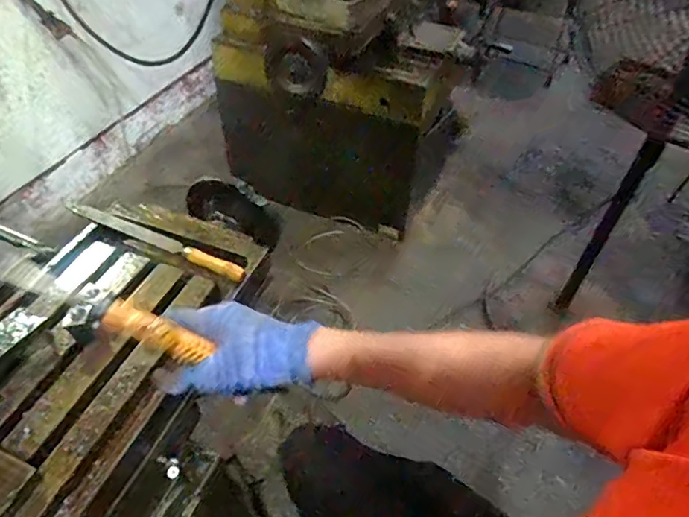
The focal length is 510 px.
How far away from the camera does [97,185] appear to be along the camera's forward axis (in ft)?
6.832

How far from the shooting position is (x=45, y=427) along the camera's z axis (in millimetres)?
481

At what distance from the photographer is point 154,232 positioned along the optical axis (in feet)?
2.194

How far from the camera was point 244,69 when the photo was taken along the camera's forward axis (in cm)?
167.1

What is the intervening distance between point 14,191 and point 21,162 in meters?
0.113

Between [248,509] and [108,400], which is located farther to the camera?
[248,509]

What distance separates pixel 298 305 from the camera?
1.671 m

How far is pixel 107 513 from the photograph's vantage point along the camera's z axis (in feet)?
1.719

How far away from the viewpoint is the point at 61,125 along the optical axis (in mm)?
1896

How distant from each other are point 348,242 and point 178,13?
4.357 feet

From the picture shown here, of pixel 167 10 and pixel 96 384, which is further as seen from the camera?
pixel 167 10

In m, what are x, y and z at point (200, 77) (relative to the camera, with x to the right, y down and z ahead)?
(-0.689, -0.871, 2.443)

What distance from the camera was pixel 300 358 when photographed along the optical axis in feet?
1.364

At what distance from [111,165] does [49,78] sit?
1.405 ft

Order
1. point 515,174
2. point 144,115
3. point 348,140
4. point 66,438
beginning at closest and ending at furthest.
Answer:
point 66,438
point 515,174
point 348,140
point 144,115

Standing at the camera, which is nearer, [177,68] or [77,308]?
[77,308]

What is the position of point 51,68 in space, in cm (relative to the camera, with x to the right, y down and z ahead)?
(-99.7, -64.9, 172.6)

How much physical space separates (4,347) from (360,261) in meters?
1.407

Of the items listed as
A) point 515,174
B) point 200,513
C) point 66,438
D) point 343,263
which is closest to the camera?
point 66,438

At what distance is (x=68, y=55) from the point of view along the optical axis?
1733 mm

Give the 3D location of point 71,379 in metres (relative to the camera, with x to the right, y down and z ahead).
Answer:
(-0.280, 0.124, 0.523)

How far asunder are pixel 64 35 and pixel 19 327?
1458mm

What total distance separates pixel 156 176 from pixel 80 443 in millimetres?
2015
